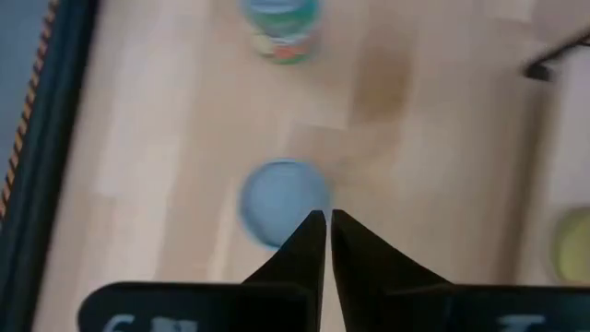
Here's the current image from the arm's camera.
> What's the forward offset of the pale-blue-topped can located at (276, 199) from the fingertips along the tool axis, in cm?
I'd say 9.8 centimetres.
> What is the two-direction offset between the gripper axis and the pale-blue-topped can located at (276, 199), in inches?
It's 1.0 inches left and 1.5 inches down in the gripper's frame.
